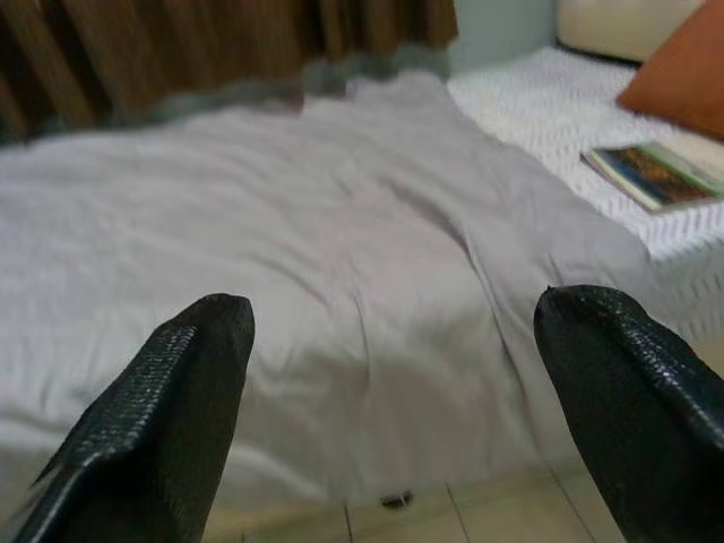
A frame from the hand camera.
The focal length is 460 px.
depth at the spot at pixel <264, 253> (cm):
67
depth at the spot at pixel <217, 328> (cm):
8
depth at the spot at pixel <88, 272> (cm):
71
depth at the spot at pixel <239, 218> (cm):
79
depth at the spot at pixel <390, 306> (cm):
55
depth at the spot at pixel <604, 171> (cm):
75
